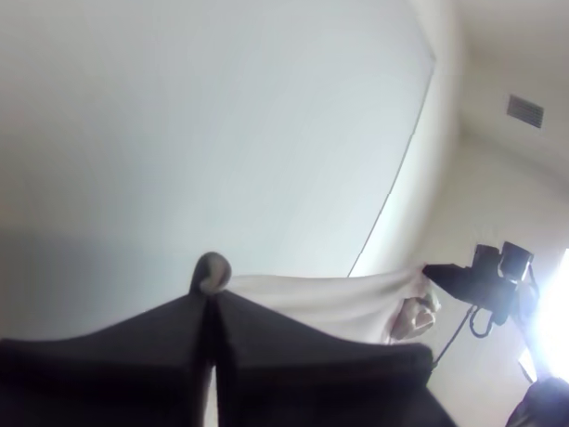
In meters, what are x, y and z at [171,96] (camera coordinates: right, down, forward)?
(-0.093, -0.101, 0.247)

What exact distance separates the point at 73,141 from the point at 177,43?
0.12 meters

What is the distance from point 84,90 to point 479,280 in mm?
574

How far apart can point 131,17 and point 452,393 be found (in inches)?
72.33

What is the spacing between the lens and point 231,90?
29.6 centimetres

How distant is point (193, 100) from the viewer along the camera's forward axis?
0.27 metres

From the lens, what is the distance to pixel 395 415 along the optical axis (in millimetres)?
39

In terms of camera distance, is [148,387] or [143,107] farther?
[143,107]

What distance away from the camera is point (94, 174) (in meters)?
0.21

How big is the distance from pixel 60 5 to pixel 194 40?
0.12 meters

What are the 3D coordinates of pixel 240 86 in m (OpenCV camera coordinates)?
(-0.040, -0.127, 0.303)

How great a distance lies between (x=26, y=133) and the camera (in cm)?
16.0

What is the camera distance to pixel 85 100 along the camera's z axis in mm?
188

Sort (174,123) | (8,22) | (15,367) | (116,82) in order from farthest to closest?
(174,123)
(116,82)
(8,22)
(15,367)

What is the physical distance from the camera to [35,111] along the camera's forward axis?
161 millimetres

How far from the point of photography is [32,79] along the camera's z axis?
5.94 inches

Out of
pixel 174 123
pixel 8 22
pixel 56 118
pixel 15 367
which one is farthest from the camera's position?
pixel 174 123

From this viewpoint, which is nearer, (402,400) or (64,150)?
(402,400)

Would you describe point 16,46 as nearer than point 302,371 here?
No

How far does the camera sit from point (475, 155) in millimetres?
1676

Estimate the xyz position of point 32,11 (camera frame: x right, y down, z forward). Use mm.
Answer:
(-156, -138, 130)

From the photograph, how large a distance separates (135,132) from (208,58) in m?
0.10
